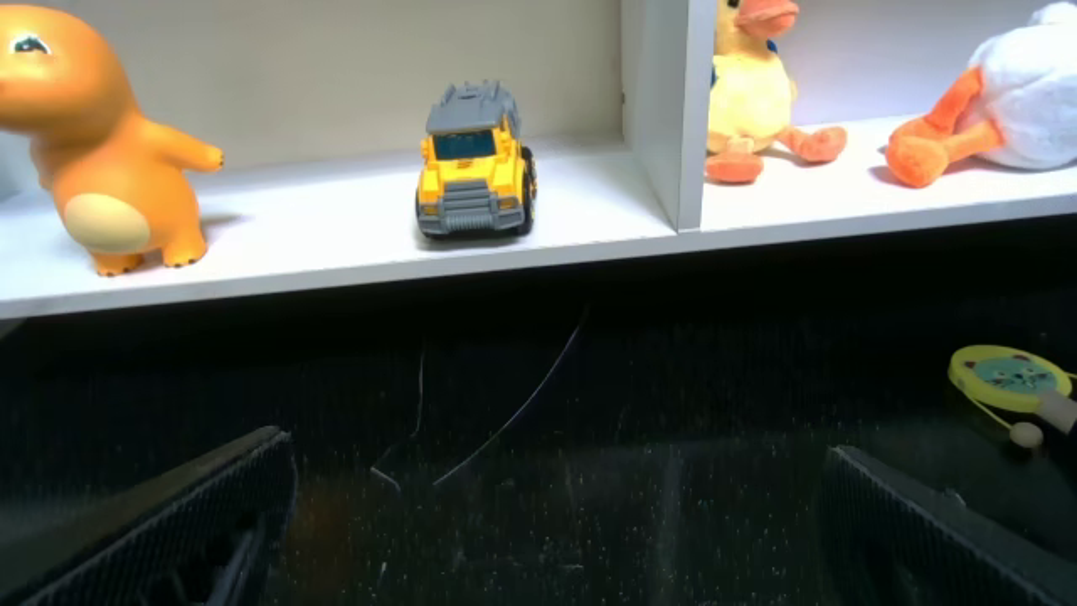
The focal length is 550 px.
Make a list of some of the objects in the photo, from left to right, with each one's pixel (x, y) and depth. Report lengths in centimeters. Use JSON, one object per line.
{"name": "orange dinosaur figurine", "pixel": [118, 186], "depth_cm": 28.2}
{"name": "yellow toy truck", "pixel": [478, 175], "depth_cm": 27.4}
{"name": "yellow duck plush toy", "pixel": [753, 95], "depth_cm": 33.6}
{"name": "white plush toy", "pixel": [1015, 103], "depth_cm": 29.1}

